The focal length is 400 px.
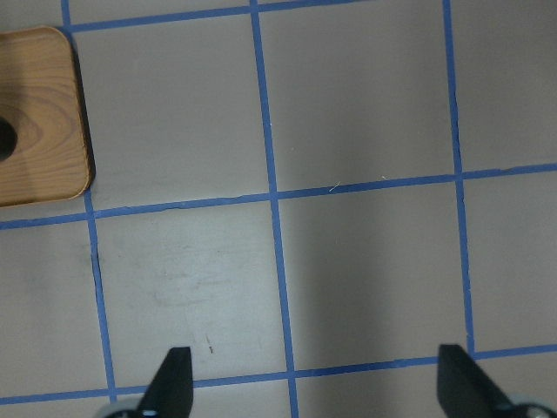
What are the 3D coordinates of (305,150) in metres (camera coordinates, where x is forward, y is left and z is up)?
(0.522, -0.029, 0.075)

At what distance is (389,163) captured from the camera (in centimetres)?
52.2

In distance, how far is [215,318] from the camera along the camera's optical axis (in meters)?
0.534

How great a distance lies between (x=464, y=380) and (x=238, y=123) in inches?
17.45

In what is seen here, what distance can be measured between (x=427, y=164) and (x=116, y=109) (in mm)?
409

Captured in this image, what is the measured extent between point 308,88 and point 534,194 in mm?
326

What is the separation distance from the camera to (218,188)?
525 mm

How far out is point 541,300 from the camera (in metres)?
0.532

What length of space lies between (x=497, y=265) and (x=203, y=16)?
1.641 feet

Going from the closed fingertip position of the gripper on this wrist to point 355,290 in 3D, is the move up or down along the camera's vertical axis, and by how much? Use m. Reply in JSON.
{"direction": "down", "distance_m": 0.050}

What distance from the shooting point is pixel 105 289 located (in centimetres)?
53.3

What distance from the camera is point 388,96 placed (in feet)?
1.699

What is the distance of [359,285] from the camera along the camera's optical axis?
20.91 inches

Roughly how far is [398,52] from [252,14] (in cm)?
19.2

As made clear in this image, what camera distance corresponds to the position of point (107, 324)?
53.5 centimetres

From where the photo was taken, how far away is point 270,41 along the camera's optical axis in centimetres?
51.4

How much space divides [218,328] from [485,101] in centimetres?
45.6

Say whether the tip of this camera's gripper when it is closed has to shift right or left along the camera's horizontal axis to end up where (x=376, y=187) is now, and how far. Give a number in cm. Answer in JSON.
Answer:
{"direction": "right", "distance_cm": 11.1}

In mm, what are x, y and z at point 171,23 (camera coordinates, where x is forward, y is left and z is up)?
(513, 142, 235)

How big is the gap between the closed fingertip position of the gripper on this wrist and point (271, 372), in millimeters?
411

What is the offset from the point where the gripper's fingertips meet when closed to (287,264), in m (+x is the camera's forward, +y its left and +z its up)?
(0.369, 0.005, -0.015)

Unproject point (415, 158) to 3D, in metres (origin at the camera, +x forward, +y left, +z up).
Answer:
(0.522, -0.173, 0.065)
